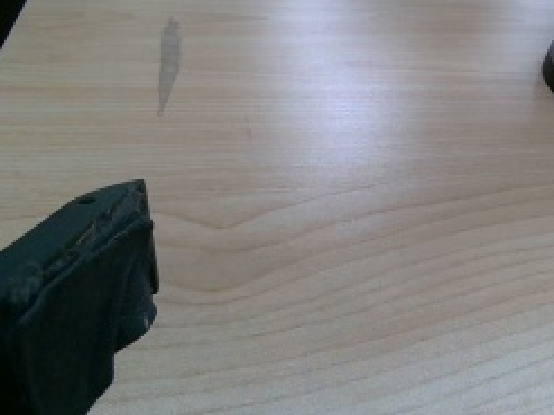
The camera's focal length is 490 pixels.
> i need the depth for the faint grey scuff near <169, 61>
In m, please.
0.245 m from the camera.
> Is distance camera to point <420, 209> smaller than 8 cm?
Nope.
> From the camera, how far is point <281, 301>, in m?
Its depth is about 0.147 m.
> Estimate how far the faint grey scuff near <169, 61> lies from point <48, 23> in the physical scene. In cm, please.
7.2 cm or so.
